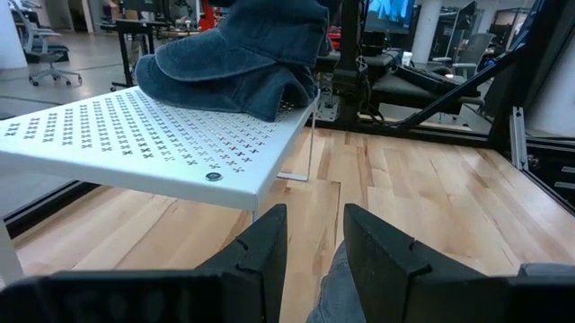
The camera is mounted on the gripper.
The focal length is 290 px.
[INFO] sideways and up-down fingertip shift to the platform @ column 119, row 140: Left by 0.13 m, then up by 0.00 m.
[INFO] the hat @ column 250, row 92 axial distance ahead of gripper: 0.21 m.
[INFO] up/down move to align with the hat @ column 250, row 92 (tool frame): Up by 0.02 m.
